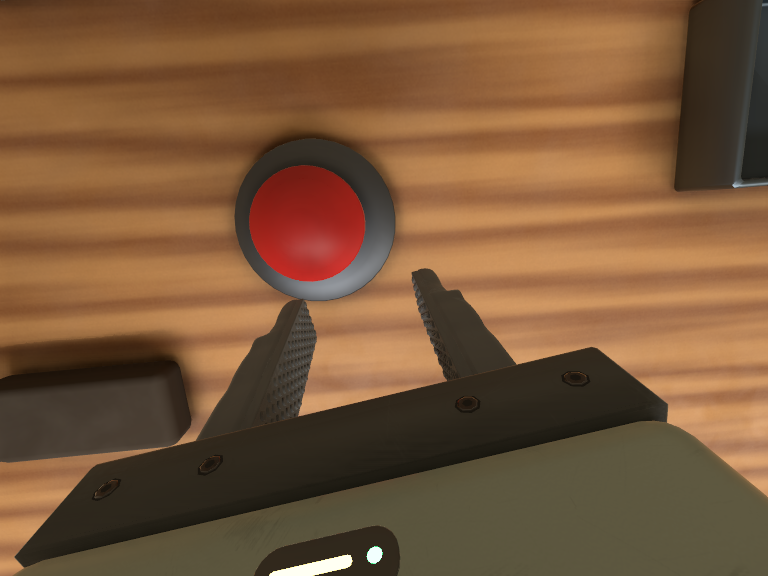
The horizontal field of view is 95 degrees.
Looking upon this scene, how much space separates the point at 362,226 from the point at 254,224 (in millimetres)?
62

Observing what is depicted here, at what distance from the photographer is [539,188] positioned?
254 mm

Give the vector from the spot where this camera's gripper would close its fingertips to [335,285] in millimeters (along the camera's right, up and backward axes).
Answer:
(-23, 11, -60)

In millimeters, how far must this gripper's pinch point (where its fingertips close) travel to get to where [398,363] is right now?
108

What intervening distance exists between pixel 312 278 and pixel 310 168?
0.208 feet

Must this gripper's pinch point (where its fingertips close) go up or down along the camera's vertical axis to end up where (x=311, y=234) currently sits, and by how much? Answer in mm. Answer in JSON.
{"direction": "up", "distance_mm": 38}

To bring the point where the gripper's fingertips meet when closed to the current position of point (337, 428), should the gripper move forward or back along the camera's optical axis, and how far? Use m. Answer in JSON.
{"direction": "back", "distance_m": 0.117}

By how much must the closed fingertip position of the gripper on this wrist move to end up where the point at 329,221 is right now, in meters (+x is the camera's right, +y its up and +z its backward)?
(-0.019, 0.045, -0.007)

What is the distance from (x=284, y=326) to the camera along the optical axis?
0.151 meters

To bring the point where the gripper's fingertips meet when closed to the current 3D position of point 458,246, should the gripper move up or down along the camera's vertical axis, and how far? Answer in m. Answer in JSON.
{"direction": "up", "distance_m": 0.040}

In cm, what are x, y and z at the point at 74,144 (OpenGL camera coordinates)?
(-20.7, 9.6, -23.5)

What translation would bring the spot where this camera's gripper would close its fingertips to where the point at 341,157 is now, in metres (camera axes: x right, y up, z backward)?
(-0.017, 0.094, -0.044)

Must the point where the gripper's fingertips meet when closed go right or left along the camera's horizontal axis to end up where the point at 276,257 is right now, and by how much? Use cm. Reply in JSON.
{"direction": "left", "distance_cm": 5.1}

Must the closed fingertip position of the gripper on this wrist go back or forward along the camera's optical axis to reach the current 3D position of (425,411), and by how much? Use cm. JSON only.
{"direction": "back", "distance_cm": 11.8}

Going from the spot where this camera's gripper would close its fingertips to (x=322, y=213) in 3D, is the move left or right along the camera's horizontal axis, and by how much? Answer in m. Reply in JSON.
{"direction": "left", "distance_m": 0.022}

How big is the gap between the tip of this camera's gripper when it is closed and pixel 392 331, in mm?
92

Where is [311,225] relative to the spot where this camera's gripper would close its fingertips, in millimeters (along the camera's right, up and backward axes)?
(-28, 43, -6)

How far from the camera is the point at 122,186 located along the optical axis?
0.242 metres

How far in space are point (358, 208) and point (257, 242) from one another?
62 millimetres

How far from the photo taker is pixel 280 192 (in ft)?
0.634
